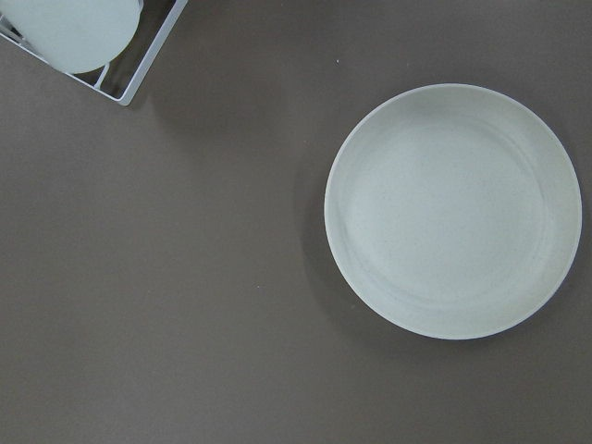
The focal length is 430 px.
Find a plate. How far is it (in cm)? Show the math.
Location: (453, 201)
Edges: (453, 84), (453, 339)
Size in pixels = 339 - 84 = 255 px
Actual size ≈ 20.3 cm
Distance from the camera = focal length × actual size / size in pixels = 430 × 20.3 / 255 = 34.2 cm
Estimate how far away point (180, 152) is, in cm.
37.3
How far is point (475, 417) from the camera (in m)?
0.353
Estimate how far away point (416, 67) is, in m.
0.369
